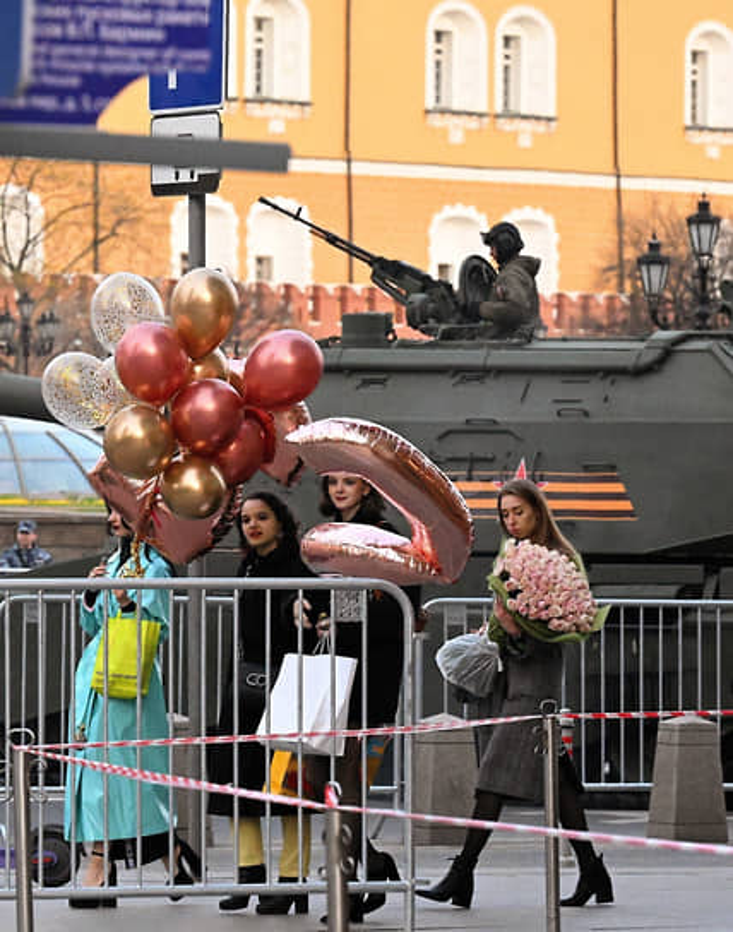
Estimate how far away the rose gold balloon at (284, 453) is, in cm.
1622.6
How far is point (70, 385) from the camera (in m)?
16.926
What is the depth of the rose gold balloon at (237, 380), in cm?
1573.9
